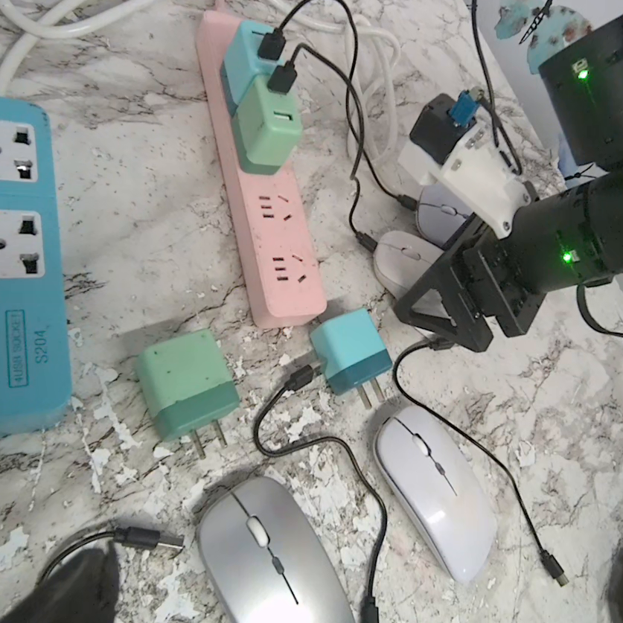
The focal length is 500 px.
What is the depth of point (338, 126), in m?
0.447
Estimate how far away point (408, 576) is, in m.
0.320
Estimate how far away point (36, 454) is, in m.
0.239
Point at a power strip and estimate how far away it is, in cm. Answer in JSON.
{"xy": [0, 307], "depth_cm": 22.7}
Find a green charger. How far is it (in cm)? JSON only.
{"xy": [184, 375], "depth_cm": 26.5}
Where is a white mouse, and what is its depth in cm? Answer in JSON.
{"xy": [407, 254], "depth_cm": 40.6}
